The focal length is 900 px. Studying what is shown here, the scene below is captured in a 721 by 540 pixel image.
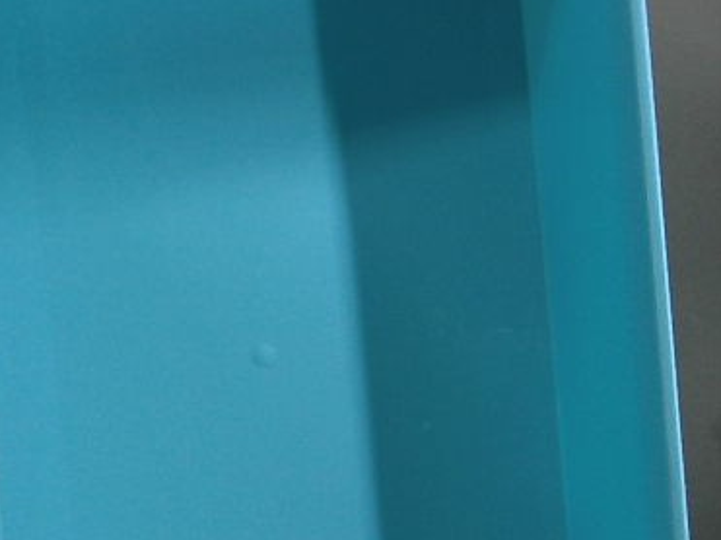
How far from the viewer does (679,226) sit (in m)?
0.351

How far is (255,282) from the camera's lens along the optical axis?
1.139ft

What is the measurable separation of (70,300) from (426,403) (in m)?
0.143

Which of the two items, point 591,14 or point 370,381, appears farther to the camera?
point 370,381

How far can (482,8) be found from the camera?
0.340 metres

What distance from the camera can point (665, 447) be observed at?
0.257 metres

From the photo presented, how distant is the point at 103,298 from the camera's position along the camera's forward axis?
34.6 centimetres

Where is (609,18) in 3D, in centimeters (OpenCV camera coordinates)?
(7.2, -7.3, 26.1)

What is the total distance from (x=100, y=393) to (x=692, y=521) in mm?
236

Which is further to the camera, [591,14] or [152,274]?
[152,274]

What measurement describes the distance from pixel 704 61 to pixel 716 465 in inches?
6.14

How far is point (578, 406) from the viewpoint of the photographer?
33.3 cm

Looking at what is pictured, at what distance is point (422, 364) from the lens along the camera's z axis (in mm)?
352

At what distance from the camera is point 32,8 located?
1.102 ft

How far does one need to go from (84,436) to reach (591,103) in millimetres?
225

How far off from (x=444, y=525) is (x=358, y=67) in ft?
0.592

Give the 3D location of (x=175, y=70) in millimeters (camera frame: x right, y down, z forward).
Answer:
(-70, -76, 339)

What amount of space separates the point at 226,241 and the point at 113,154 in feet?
0.179

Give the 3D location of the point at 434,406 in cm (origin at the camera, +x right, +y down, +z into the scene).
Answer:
(2.8, 5.3, 35.3)

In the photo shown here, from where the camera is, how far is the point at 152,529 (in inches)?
13.97
